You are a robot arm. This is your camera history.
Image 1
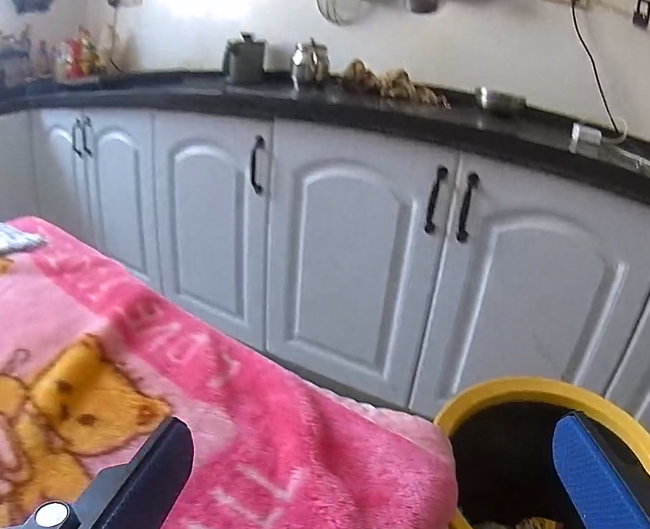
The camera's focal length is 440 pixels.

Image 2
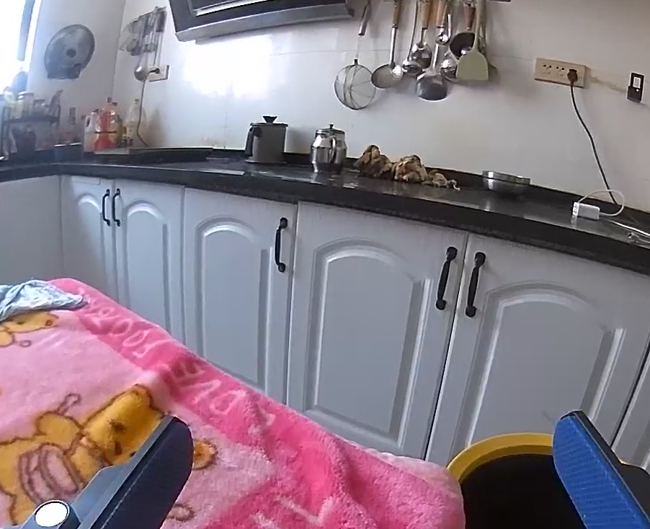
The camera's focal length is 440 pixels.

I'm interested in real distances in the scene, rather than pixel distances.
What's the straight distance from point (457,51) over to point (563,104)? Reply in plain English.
Point (457,51) and point (563,104) sit about 0.36 m from each other.

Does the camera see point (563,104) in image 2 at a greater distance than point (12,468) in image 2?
Yes

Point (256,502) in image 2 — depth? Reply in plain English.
Relative to the camera, point (256,502) in image 2 sits at a depth of 0.31 m.

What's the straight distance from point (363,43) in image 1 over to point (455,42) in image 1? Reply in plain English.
Straight-line distance, point (363,43) in image 1 to point (455,42) in image 1: 0.30 m.

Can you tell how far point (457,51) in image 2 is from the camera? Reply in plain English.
The camera sees point (457,51) in image 2 at a depth of 1.21 m.

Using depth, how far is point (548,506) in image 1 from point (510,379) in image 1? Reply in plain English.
The estimated distance from point (510,379) in image 1 to point (548,506) in image 1 is 0.20 m.

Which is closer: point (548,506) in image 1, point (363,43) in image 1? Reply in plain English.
Comparing point (548,506) in image 1 and point (363,43) in image 1, the smaller distance from the camera belongs to point (548,506) in image 1.

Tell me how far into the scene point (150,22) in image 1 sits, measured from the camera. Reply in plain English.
The photo places point (150,22) in image 1 at a depth of 1.70 m.

